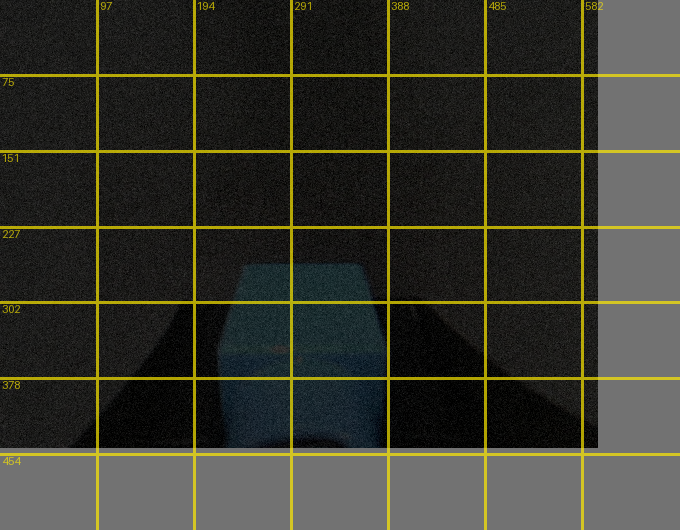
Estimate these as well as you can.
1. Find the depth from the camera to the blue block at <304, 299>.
9.5 centimeters
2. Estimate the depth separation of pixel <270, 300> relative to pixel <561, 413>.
2.5 centimeters
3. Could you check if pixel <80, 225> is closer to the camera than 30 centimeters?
yep
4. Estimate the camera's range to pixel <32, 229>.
17.8 centimeters
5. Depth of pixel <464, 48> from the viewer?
16.3 centimeters
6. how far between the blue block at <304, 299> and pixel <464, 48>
11.6 centimeters
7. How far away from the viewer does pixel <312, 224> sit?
17.4 centimeters
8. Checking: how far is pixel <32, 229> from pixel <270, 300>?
12.7 centimeters
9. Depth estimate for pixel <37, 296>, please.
18.1 centimeters
